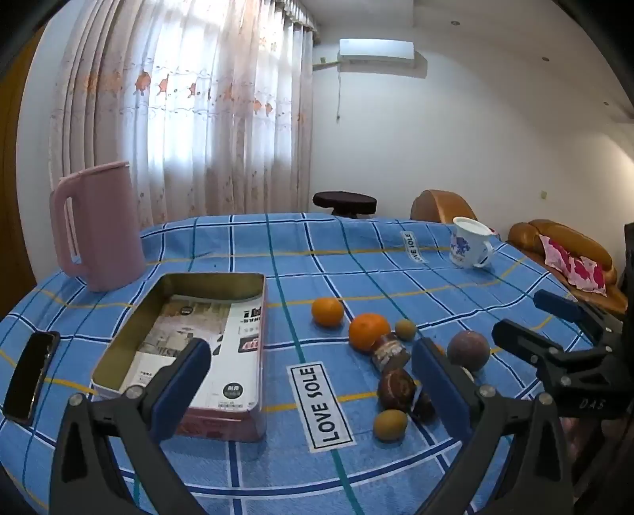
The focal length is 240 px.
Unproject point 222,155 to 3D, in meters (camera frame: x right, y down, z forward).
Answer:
(-0.522, -0.692, 1.267)

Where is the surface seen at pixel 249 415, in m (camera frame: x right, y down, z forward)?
(-0.040, 0.095, 0.135)

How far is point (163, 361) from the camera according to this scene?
0.208 m

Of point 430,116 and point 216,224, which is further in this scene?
point 430,116

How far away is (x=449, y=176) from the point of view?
2.129 meters

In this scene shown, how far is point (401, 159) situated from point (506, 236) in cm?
152.5

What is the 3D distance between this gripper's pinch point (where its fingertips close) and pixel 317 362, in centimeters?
12.0

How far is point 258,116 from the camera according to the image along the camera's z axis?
1.504 m

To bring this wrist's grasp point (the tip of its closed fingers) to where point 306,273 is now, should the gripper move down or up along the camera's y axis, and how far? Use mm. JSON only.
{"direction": "up", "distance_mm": 30}

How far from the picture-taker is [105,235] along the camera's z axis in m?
0.289

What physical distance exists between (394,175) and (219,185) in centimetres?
182.1

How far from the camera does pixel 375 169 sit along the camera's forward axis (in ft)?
7.780

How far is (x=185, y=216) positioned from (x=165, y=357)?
3.829ft

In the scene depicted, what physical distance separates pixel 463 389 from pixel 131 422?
0.107m

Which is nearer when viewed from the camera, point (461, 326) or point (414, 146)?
point (461, 326)

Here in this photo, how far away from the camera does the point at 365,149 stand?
7.593ft

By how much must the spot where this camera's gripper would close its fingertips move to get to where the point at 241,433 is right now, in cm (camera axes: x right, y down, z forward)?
(-5.0, 8.4, 1.2)

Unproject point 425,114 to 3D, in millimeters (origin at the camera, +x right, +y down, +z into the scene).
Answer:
(1205, -1638, 1932)

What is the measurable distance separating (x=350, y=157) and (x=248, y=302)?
2.493 metres

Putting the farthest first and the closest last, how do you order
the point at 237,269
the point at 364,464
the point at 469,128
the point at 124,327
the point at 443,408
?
the point at 469,128
the point at 237,269
the point at 124,327
the point at 364,464
the point at 443,408

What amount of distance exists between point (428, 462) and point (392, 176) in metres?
2.617

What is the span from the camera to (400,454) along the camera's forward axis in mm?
141

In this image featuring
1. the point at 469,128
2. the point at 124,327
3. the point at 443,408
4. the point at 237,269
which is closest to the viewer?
the point at 443,408

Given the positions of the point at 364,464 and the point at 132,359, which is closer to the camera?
the point at 364,464

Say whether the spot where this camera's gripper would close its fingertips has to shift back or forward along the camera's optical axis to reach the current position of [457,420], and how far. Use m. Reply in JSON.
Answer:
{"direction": "back", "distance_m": 0.071}

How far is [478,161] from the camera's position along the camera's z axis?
1.936 m

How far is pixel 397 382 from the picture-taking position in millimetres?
182
